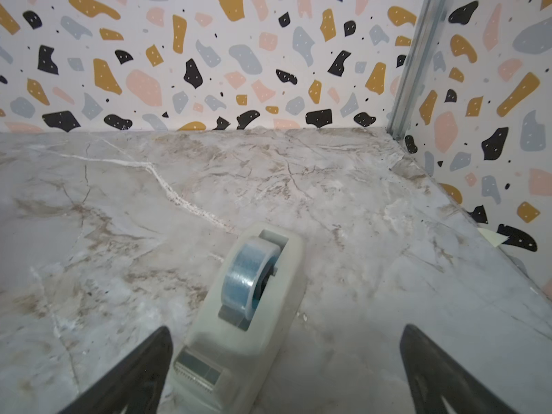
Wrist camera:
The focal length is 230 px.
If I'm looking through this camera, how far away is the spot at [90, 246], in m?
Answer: Approximately 0.240 m.
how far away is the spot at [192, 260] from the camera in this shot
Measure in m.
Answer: About 0.226 m.
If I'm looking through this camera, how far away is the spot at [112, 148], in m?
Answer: The depth is 0.389 m.
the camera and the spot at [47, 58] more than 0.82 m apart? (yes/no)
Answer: no
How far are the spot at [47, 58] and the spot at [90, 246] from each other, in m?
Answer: Around 0.369 m.
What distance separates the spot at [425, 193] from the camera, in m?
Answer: Its depth is about 0.299 m.
